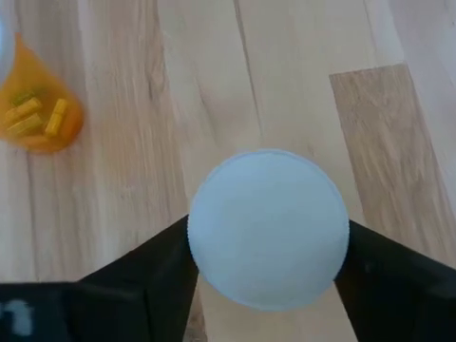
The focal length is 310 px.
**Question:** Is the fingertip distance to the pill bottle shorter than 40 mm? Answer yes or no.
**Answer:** yes

